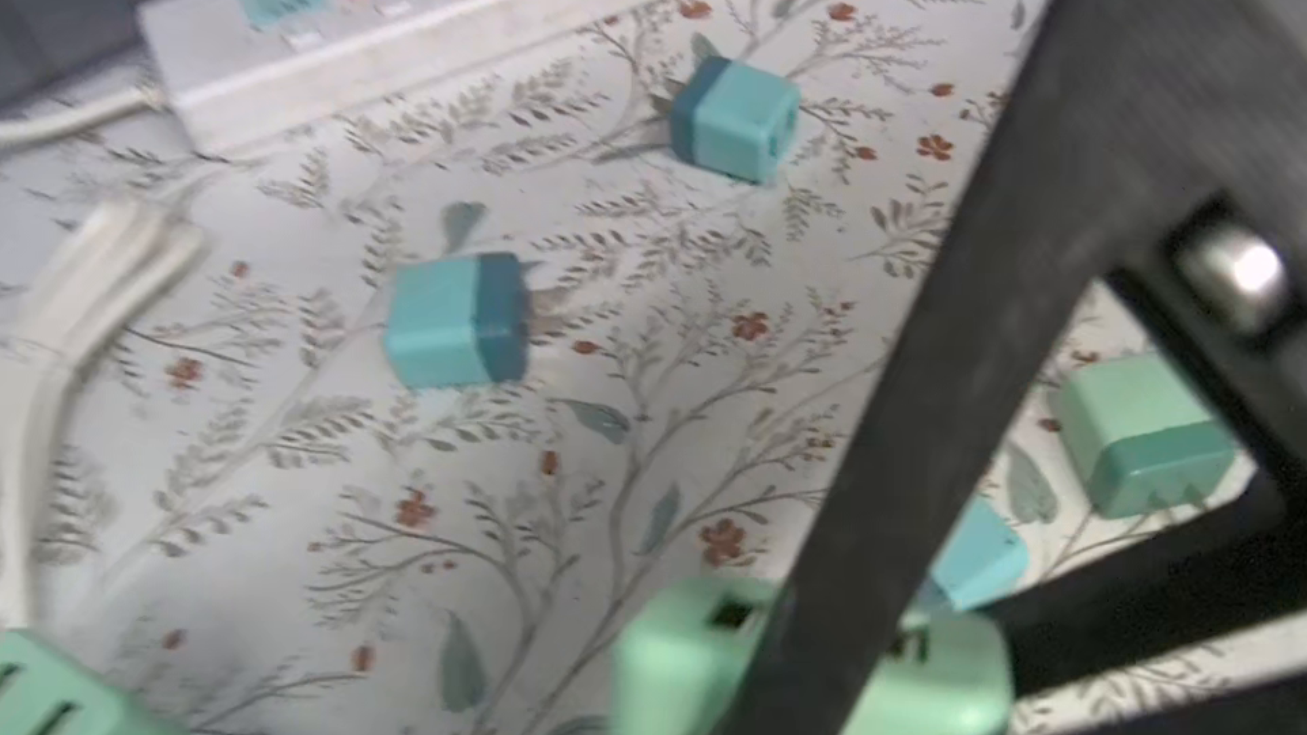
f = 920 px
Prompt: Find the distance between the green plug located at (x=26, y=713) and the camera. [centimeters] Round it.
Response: About 20 cm.

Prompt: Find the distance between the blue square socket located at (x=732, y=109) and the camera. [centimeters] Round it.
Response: About 38 cm.

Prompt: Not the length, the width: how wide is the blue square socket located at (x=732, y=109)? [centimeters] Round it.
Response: About 5 cm.

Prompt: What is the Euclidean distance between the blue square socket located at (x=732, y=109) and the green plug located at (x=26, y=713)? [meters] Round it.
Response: About 0.30 m.

